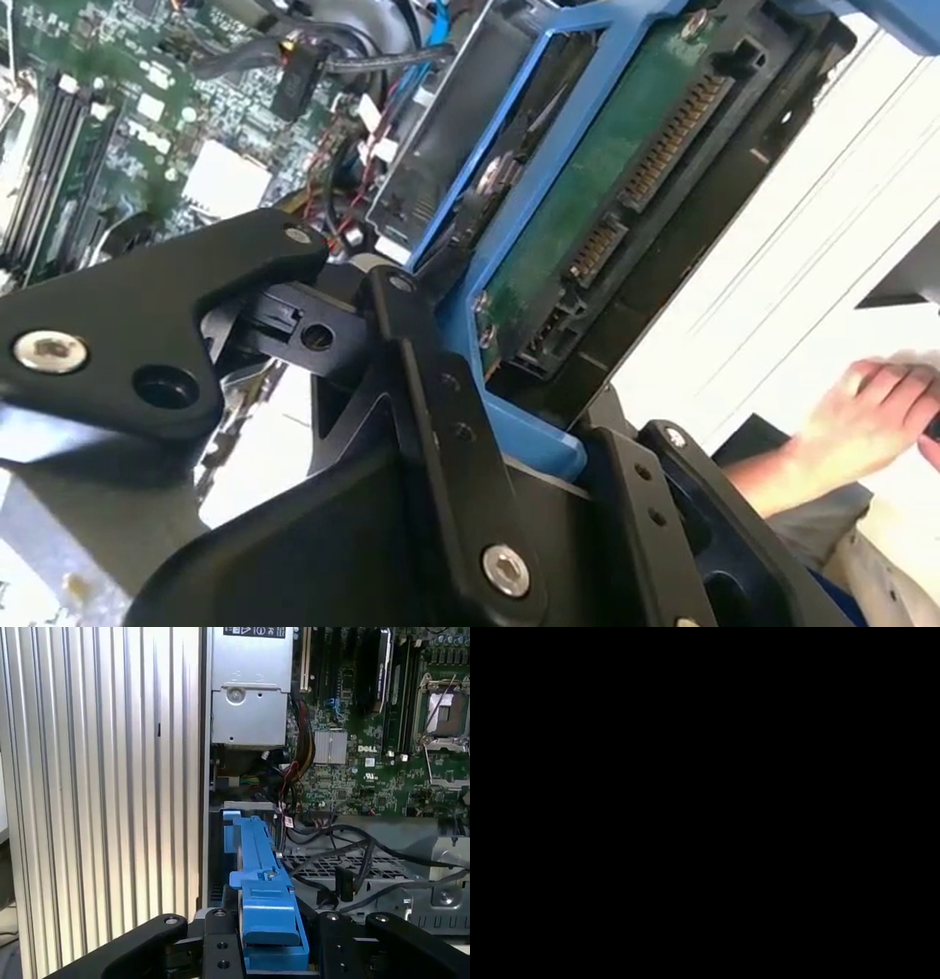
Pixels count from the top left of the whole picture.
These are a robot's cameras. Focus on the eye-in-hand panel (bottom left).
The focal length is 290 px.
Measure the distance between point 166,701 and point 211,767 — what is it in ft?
0.575

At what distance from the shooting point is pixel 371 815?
0.415 m

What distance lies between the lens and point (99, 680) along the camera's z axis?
390 mm

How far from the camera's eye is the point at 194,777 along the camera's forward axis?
0.414 m

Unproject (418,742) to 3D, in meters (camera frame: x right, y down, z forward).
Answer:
(0.253, -0.089, 0.395)

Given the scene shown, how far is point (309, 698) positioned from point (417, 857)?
0.811 ft

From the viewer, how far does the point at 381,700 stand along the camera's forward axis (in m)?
0.322

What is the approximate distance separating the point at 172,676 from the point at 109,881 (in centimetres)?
31.0

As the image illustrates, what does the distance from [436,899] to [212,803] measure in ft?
0.964

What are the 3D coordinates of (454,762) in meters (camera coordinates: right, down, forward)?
(0.311, -0.063, 0.406)

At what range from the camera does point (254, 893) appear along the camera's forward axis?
0.125 meters

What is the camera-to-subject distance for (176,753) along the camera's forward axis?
1.339ft

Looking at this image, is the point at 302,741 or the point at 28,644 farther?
the point at 28,644

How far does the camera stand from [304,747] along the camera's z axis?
331 millimetres

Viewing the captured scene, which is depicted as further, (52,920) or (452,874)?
(52,920)

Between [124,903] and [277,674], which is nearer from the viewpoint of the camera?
[277,674]

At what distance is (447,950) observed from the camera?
9.3 cm
